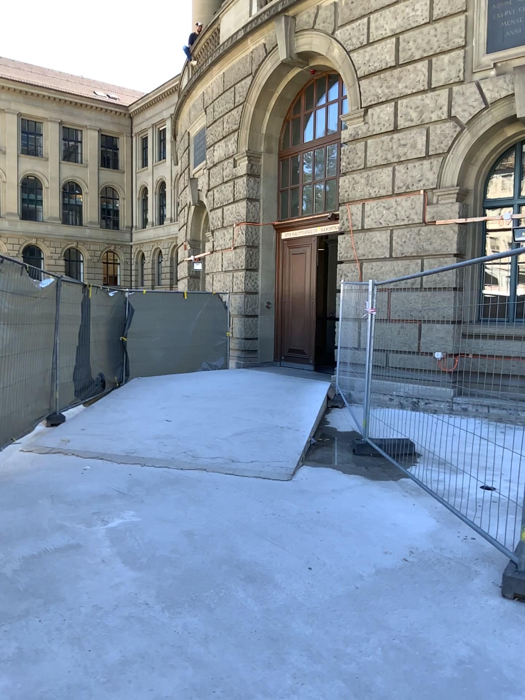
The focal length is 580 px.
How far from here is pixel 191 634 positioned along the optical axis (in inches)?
105

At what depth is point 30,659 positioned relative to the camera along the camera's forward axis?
247 cm

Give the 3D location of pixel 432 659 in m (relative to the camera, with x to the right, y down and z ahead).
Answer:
(0.74, 1.37, 2.57)

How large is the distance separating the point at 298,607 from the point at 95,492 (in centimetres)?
235

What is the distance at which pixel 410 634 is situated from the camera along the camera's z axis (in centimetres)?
275

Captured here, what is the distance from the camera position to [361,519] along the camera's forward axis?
4.29m

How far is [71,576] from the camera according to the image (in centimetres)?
322

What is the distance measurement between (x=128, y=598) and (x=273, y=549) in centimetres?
103

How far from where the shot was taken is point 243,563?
11.3 feet

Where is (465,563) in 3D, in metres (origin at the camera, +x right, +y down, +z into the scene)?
(1.24, 1.33, 3.59)

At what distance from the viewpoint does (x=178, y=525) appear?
4.07 metres

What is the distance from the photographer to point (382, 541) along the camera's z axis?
153 inches

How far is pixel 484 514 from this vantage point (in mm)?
3848

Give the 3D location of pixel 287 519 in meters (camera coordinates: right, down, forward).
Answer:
(0.17, 1.25, 4.25)
